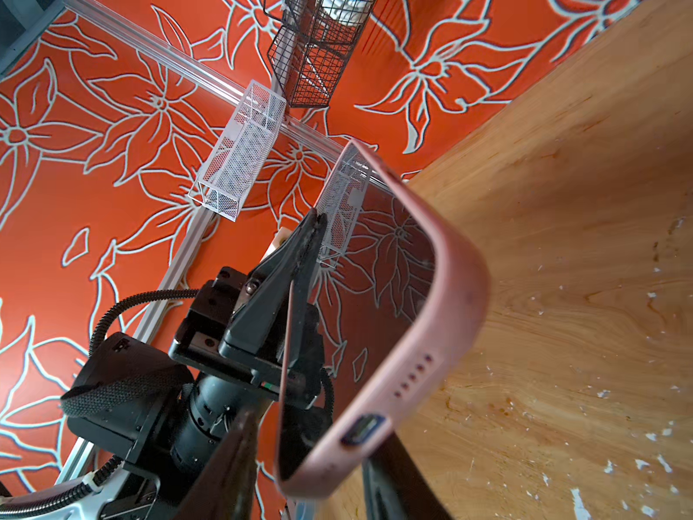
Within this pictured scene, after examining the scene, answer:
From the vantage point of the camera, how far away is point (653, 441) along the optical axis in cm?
20.8

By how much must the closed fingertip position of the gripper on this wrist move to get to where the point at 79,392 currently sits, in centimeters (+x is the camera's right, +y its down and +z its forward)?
(-17.4, 3.7, 8.6)

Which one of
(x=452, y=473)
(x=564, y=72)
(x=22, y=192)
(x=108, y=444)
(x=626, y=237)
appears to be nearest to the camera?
(x=108, y=444)

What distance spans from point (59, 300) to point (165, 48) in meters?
0.606

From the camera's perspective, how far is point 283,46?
52.9cm

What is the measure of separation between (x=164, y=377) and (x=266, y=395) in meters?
0.087

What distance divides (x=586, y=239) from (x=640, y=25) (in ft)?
0.788

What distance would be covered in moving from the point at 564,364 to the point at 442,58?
472 millimetres

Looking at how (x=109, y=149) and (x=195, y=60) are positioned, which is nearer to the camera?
(x=109, y=149)

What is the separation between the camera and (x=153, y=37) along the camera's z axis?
25.84 inches

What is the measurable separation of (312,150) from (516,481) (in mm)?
749

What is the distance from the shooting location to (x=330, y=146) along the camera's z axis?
0.797m

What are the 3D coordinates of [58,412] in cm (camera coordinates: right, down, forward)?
(-55.9, 27.6, 50.3)

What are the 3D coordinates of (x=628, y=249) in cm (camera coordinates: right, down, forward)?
(22.6, -0.8, 26.7)

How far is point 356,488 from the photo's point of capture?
1.449 feet

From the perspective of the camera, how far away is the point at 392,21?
0.487 metres

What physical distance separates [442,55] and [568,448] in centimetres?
52.8

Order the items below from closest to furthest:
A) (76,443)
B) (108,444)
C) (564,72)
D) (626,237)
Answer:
1. (108,444)
2. (626,237)
3. (564,72)
4. (76,443)

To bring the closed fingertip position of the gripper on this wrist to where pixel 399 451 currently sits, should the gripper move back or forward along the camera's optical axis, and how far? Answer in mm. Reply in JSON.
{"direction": "back", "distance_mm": 19}

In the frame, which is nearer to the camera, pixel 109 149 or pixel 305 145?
pixel 109 149

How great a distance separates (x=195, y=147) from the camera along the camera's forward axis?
684 millimetres

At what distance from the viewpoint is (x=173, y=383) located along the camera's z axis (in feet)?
0.691

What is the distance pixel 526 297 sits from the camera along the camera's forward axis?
12.95 inches

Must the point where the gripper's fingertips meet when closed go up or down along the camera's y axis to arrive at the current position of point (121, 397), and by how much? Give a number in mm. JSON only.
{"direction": "down", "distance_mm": 44}

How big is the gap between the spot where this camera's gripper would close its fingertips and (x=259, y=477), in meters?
0.690

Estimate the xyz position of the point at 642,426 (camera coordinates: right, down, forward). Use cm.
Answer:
(18.8, 10.0, 21.6)
